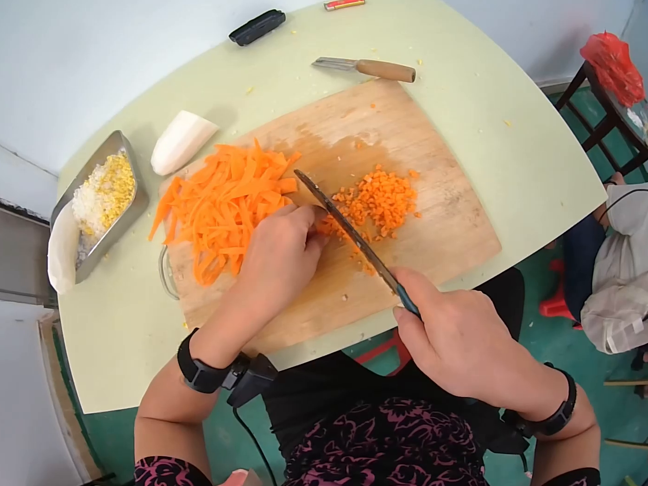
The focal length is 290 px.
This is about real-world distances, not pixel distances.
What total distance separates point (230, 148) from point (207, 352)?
0.26m

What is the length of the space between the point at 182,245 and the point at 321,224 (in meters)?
0.18

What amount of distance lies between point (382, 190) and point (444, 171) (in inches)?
3.22

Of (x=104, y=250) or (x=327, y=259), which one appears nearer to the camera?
(x=327, y=259)

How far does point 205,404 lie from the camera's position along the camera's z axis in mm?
241

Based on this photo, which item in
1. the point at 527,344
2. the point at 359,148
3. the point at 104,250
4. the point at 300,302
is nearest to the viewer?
the point at 300,302

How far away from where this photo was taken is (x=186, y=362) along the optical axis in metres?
0.23

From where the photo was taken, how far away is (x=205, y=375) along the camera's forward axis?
0.23 metres

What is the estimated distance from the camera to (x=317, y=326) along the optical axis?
29.1 centimetres

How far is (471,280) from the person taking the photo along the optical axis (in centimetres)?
29.1

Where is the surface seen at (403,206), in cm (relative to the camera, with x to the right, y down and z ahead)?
(8.7, -4.0, 30.1)

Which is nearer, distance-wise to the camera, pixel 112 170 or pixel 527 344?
pixel 112 170

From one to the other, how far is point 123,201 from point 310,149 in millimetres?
308

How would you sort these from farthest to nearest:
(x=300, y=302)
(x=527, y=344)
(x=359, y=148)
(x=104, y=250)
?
(x=527, y=344) > (x=104, y=250) > (x=359, y=148) > (x=300, y=302)

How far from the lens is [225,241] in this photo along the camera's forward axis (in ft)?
1.04

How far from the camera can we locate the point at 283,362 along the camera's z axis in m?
0.30

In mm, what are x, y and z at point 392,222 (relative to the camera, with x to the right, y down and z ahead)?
(72, -22, 297)

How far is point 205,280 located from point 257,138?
193mm

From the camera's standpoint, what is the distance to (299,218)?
0.24m

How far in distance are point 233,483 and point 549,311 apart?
146.6cm

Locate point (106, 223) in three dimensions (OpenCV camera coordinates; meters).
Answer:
(-0.347, -0.035, 0.361)

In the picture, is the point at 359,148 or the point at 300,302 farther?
the point at 359,148

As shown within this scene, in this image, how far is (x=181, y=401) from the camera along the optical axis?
227mm
